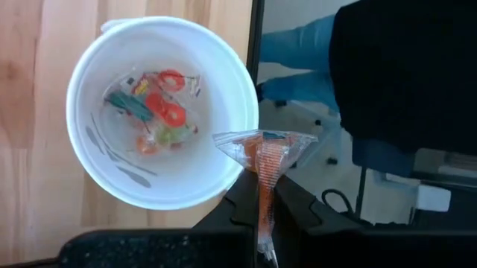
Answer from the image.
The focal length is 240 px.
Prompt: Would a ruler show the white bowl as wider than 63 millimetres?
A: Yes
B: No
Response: A: Yes

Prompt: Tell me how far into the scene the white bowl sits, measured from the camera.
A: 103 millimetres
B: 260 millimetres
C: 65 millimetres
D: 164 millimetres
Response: D: 164 millimetres

